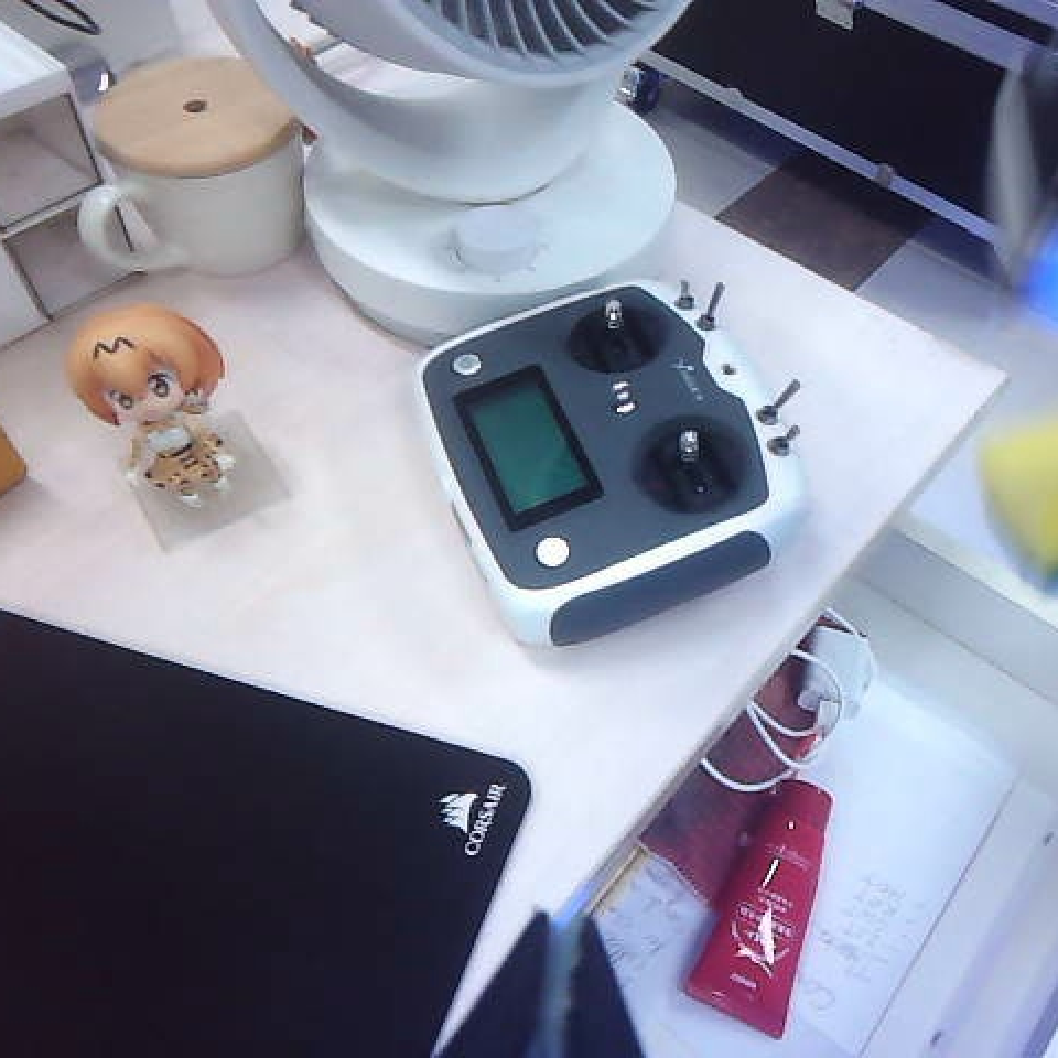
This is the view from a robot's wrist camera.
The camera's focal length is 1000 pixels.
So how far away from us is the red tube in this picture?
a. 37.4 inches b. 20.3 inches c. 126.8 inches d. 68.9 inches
b. 20.3 inches

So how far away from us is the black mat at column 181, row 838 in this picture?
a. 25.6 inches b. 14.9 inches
b. 14.9 inches

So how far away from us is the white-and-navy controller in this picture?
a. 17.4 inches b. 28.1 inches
a. 17.4 inches

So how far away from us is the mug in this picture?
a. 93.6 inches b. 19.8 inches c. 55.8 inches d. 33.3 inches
b. 19.8 inches

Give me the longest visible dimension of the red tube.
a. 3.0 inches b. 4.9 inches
b. 4.9 inches

